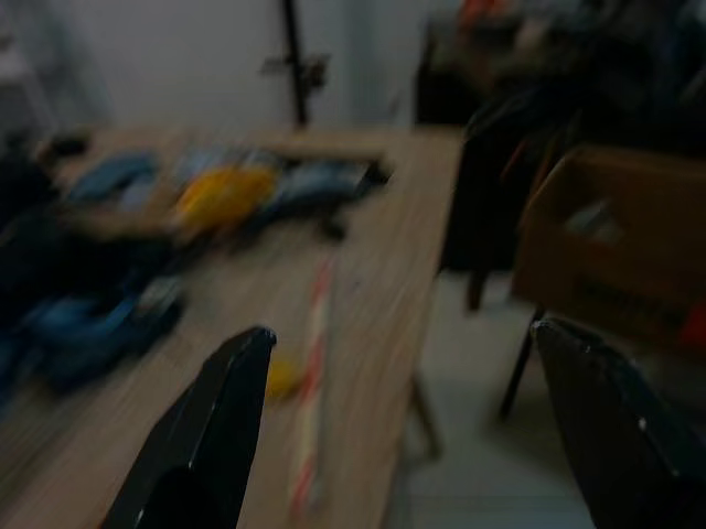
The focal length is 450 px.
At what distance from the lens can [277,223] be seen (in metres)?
0.42

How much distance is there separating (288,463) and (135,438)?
0.09m

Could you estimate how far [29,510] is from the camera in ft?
0.67

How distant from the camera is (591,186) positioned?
903 millimetres

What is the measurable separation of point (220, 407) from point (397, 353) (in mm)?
209

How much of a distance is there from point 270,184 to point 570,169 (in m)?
0.69

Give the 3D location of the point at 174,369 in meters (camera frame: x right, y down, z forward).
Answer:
(-0.117, 0.068, 0.273)

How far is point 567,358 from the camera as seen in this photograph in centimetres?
9.0

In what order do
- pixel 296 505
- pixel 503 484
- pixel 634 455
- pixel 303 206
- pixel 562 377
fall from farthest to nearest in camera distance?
pixel 503 484, pixel 303 206, pixel 296 505, pixel 562 377, pixel 634 455

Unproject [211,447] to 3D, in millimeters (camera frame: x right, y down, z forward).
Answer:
(-24, 30, 70)

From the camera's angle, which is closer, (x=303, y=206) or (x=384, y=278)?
(x=384, y=278)

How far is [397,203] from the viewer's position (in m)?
0.44

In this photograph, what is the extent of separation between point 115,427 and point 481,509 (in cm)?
80.7

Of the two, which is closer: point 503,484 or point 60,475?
point 60,475

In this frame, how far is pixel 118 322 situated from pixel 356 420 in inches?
7.23

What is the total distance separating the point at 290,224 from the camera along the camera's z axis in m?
0.41

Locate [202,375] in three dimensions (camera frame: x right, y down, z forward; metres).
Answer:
(-0.029, 0.021, 0.081)

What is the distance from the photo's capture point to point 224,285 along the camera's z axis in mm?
341

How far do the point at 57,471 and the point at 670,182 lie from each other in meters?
1.00

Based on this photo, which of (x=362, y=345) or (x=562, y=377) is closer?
(x=562, y=377)

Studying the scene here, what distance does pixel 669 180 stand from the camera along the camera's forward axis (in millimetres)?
836

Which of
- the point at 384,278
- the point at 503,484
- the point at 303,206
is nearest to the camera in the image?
the point at 384,278

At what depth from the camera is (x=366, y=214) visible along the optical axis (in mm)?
423
